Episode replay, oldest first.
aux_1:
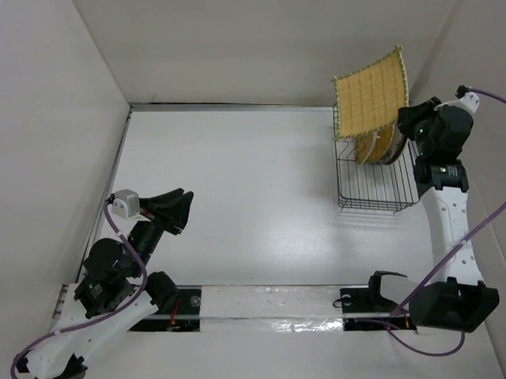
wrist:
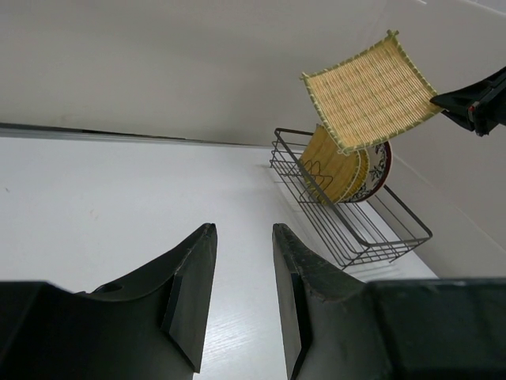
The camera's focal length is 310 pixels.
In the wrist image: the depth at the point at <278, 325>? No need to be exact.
Around 50 cm.

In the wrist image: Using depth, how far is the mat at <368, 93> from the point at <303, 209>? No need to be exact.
Best guess: 31 cm.

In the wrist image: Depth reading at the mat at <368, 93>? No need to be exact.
Around 59 cm.

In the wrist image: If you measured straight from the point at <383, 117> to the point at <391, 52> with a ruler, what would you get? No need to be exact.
Close to 14 cm.

